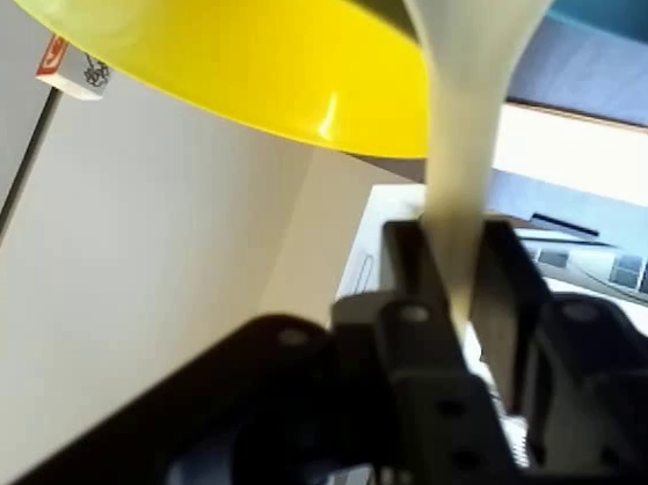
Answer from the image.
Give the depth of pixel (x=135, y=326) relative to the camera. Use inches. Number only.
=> 69.0
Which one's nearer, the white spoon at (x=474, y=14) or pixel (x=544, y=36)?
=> white spoon at (x=474, y=14)
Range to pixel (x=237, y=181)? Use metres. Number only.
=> 1.843
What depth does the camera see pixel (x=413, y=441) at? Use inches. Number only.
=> 3.7
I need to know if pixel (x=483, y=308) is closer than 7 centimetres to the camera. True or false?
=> false
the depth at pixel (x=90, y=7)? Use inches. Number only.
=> 13.0
